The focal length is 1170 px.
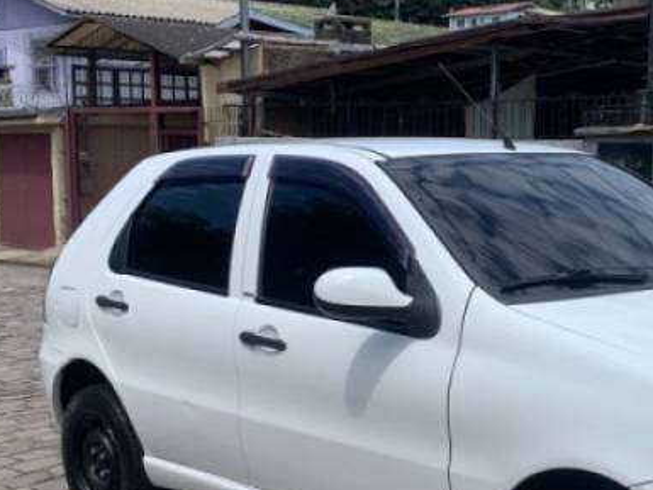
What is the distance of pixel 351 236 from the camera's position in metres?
4.04

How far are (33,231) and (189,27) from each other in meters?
5.11

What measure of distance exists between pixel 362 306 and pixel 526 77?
548 inches

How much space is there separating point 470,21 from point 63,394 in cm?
3692

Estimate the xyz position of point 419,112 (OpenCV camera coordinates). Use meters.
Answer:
(1.47, -2.06, 18.41)

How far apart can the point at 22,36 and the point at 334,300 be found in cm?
3027

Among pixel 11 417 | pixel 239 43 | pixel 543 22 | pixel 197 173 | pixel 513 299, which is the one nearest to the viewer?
pixel 513 299

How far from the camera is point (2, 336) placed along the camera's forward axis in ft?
39.1

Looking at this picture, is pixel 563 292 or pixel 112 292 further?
pixel 112 292

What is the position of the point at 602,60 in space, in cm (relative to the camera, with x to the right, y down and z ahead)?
(381, -256, 1595)

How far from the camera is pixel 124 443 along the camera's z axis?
5.08 metres

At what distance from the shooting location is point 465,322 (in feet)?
11.4

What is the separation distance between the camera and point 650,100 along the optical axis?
1273cm

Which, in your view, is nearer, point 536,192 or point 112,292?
point 536,192

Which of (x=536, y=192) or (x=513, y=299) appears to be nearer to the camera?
(x=513, y=299)

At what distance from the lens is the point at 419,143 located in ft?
14.6

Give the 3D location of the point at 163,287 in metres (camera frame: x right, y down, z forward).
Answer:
(-0.64, 0.17, 4.82)

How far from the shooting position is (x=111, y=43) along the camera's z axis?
70.2 feet

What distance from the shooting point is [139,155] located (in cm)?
2164

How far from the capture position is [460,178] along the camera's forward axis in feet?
13.5

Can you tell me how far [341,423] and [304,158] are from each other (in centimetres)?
104

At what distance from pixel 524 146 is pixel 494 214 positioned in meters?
0.76

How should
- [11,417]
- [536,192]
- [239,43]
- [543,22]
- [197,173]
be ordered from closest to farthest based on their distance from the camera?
[536,192] < [197,173] < [11,417] < [543,22] < [239,43]
